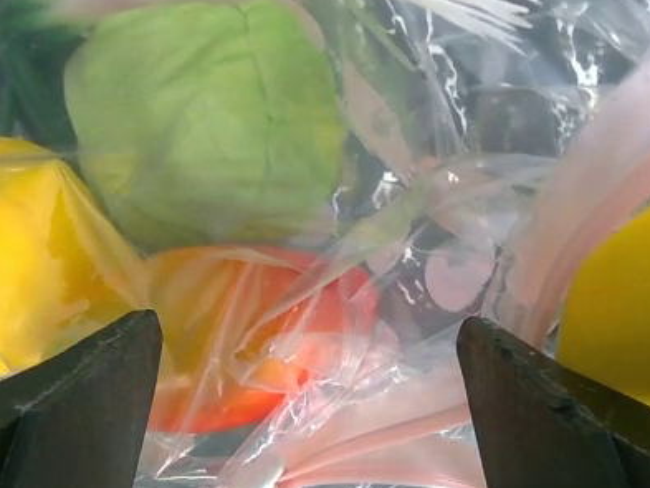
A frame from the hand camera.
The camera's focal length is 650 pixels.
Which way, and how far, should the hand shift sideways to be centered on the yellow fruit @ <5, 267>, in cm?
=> Left: 8.5 cm.
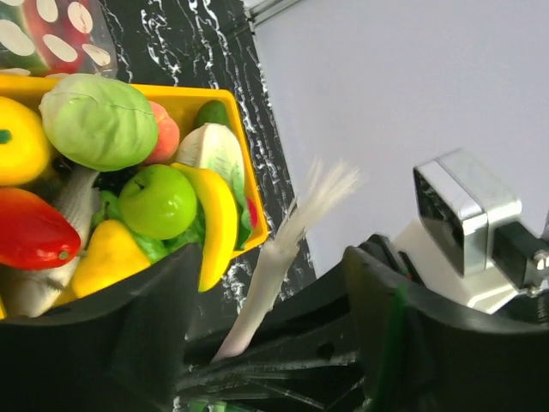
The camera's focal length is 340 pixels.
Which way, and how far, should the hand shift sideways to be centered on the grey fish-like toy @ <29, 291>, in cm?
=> Left: 21.9 cm.
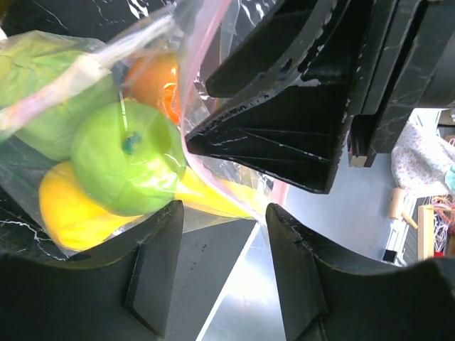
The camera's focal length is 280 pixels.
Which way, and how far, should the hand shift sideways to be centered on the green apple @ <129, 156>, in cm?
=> Left: 5.9 cm.
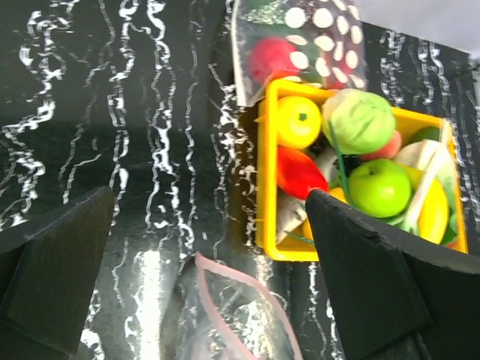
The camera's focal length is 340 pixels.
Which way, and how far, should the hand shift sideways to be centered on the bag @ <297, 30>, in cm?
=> Right: 12.2 cm.
